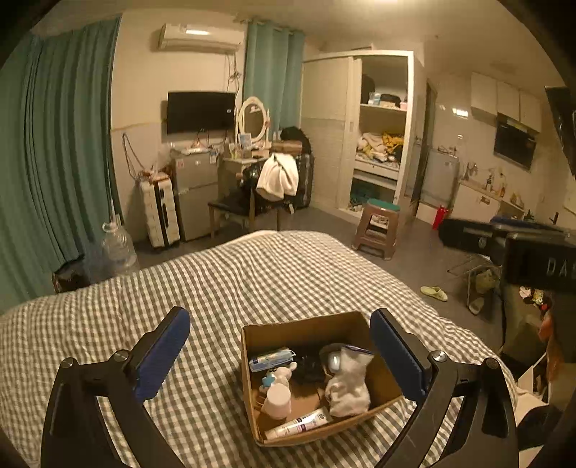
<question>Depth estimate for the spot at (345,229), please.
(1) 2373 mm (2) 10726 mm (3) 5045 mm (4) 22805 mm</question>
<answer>(1)</answer>
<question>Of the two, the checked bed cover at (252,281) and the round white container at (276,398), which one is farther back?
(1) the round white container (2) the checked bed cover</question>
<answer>(2)</answer>
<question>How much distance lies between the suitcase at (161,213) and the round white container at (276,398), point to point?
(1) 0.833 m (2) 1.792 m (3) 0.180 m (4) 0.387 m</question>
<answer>(2)</answer>
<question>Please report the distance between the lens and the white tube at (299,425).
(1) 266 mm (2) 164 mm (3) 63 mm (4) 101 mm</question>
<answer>(1)</answer>
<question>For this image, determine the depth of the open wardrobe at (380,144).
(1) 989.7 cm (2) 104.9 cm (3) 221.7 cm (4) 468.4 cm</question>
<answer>(3)</answer>
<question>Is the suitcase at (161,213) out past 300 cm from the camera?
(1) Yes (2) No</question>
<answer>(2)</answer>
